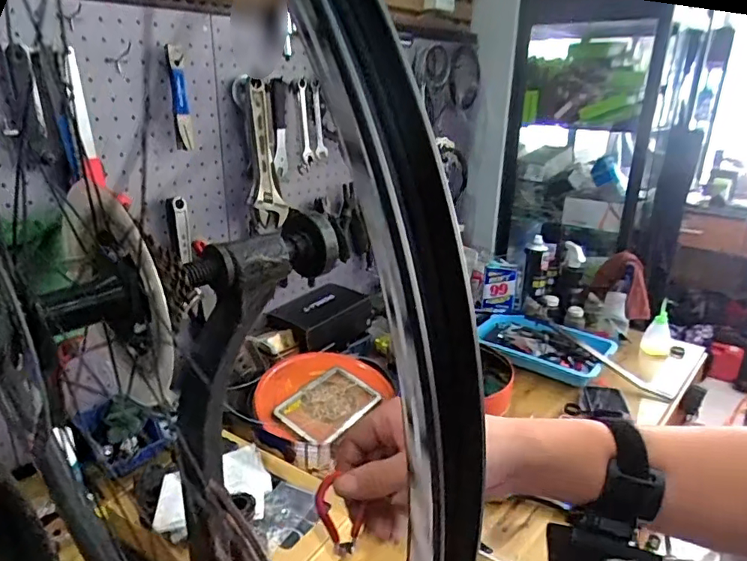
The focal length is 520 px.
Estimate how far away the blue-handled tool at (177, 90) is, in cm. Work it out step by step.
Edge pixels: (173, 44), (187, 151)
Actual span parallel to the image plane ≈ 18.4 cm
Apparent span = √((187 - 173)² + (151 - 44)²) = 108 px
Depth = focal length · actual span / apparent span = 520 · 18.4 / 108 = 88.6 cm
